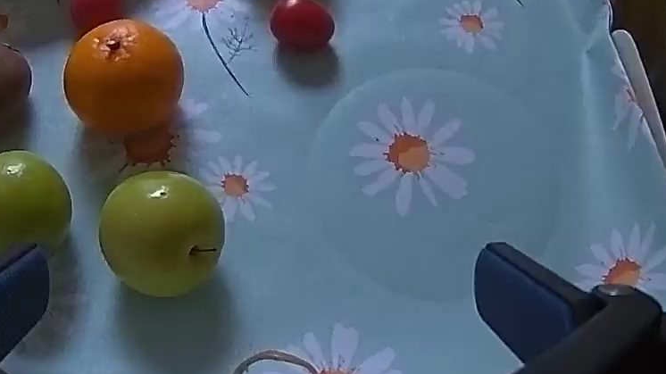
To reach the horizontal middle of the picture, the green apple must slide right.
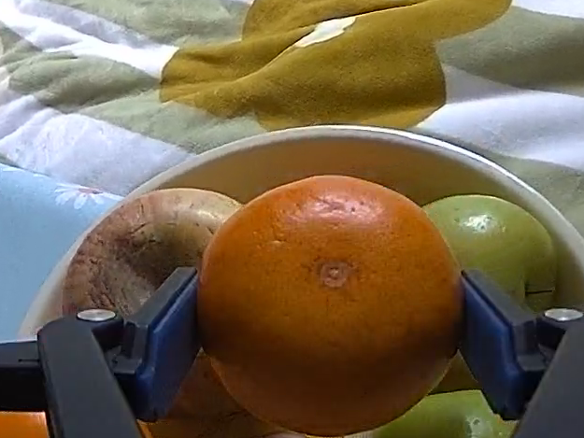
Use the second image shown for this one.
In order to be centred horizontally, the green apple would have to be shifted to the left.
